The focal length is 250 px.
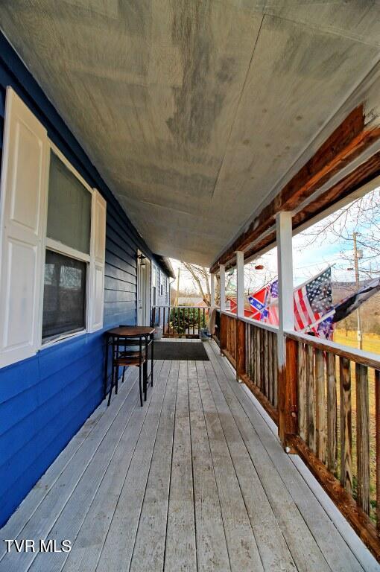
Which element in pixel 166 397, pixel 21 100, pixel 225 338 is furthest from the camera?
pixel 225 338

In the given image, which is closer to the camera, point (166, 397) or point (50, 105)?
point (50, 105)

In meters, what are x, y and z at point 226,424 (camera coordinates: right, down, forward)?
(0.36, 1.33, 2.44)

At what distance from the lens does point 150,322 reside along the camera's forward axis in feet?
24.7

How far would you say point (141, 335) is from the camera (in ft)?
9.34

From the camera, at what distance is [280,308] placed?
2.22 m

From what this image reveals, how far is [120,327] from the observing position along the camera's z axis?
11.5ft

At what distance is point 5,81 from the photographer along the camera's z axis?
1.31 m

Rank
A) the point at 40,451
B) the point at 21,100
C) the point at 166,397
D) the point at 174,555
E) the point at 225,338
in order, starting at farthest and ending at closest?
the point at 225,338 > the point at 166,397 > the point at 40,451 > the point at 21,100 > the point at 174,555

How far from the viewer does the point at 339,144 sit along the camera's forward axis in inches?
50.8

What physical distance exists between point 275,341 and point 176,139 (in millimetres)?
2010

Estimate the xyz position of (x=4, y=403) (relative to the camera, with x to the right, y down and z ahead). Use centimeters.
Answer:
(-95, 60, 130)

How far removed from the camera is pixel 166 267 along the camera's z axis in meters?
10.8

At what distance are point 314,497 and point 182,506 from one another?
2.63 ft

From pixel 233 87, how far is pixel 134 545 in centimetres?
228

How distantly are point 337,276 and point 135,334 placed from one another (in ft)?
13.7

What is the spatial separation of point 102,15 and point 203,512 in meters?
2.45

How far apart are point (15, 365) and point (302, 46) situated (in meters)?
2.00

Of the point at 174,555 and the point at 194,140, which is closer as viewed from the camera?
the point at 174,555

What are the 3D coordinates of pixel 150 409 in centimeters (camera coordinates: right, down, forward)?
(-43, 133, 273)

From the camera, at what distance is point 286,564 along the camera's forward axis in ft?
3.75

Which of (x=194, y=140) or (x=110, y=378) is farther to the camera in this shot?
(x=110, y=378)

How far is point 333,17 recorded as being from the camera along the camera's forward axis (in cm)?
88
